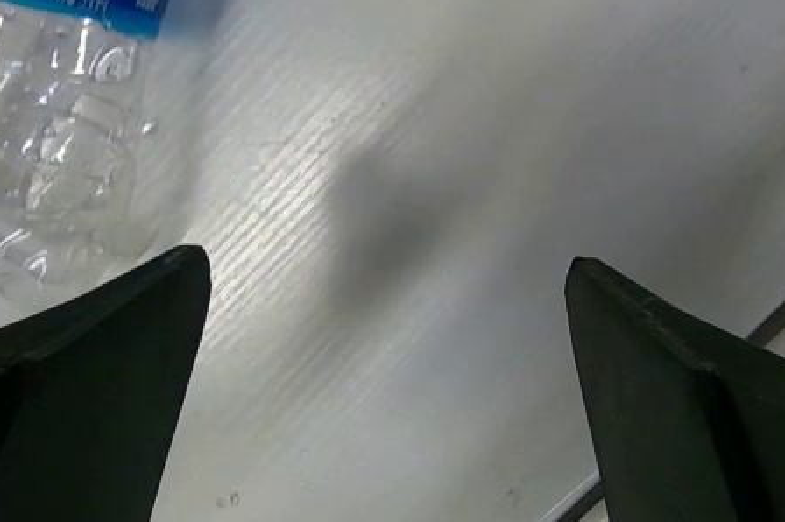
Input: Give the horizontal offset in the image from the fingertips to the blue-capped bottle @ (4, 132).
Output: Roughly 11.8 cm left.
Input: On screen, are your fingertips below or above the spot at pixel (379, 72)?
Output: In the photo, the fingertips are below the spot at pixel (379, 72).
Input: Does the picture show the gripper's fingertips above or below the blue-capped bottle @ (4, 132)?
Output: The gripper's fingertips appear below the blue-capped bottle @ (4, 132) in the picture.
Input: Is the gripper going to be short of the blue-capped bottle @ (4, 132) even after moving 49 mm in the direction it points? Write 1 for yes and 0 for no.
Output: 1
